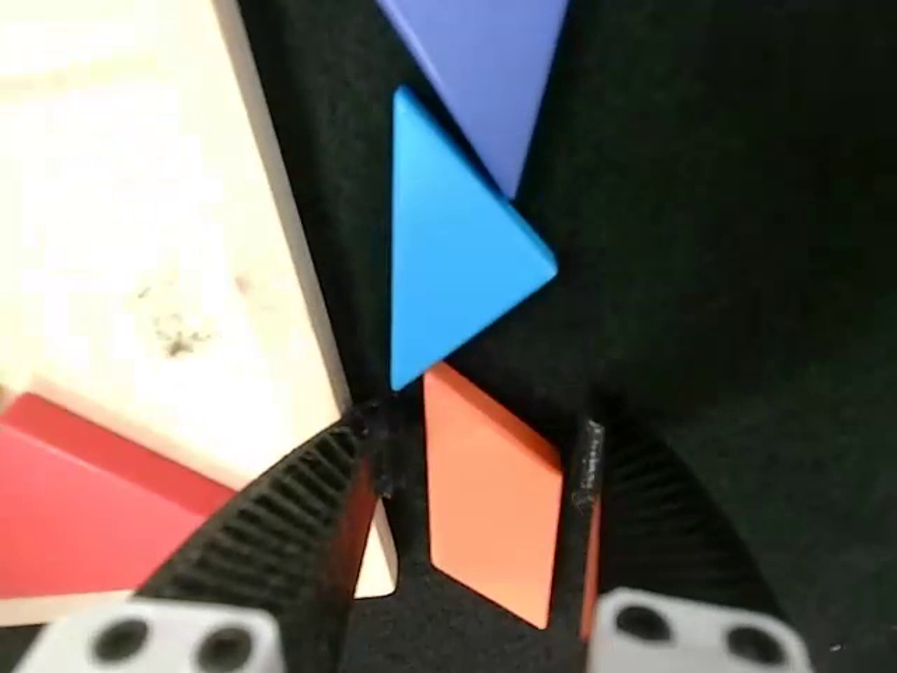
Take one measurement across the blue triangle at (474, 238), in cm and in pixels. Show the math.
Real size ≈ 2.2 cm
Edges: (392, 238), (540, 239)
Size in pixels = √((540 − 392)² + (239 − 238)²) = 148 px
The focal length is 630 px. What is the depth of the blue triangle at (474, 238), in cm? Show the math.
Distance = focal length × real size / size in pixels = 630 × 2.2 / 148 = 9.4 cm
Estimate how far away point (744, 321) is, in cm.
10.8
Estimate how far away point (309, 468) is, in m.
0.104
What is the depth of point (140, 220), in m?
0.099
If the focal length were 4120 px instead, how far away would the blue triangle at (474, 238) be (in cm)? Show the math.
Distance = focal length × real size / size in pixels = 4120 × 2.2 / 148 = 61.2 cm
